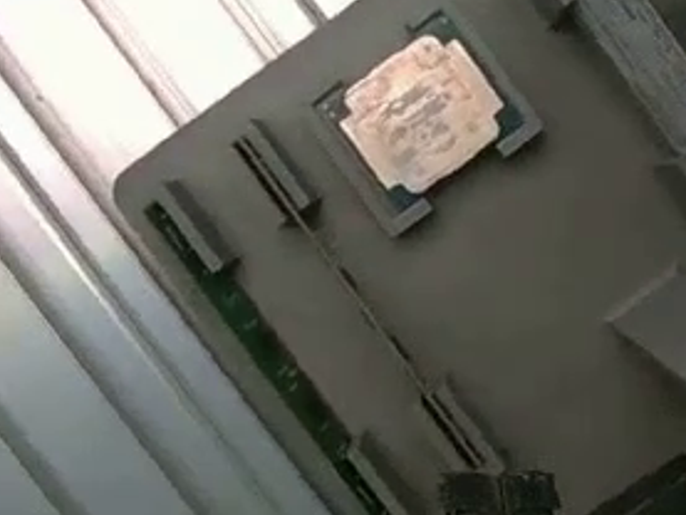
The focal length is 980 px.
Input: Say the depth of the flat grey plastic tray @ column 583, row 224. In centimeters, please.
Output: It's roughly 33.7 cm from the lens.
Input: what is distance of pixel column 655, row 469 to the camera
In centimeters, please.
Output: The camera is 34.1 cm from pixel column 655, row 469.
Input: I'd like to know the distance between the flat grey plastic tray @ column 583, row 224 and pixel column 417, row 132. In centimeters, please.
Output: I'd say 6.7 cm.
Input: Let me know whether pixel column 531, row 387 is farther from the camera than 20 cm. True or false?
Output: true
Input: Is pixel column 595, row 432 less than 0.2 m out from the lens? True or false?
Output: false
